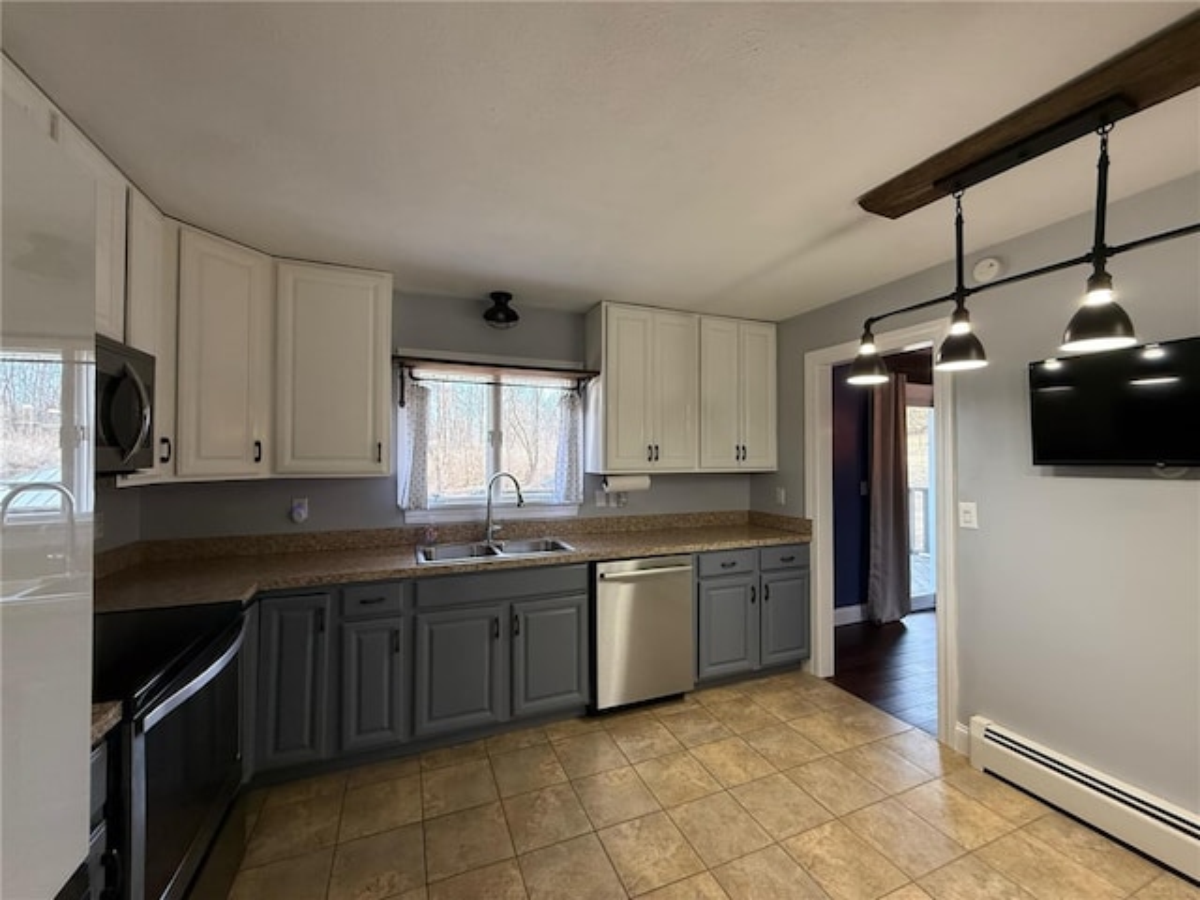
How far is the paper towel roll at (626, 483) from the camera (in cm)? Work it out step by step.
Edges: (602, 485), (651, 483)
Actual size ~ 31.8 cm
Size in pixels = sqrt((651 - 602)**2 + (485 - 483)**2) = 49 px
Focal length ~ 500 px
Depth = focal length * actual size / size in pixels = 500 * 31.8 / 49 = 324.5 cm
